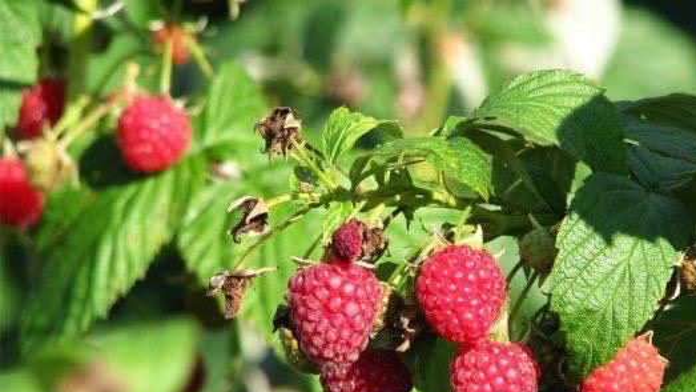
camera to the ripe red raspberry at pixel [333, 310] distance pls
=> 0.521 m
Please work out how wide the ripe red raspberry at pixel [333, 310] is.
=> 0.020 m
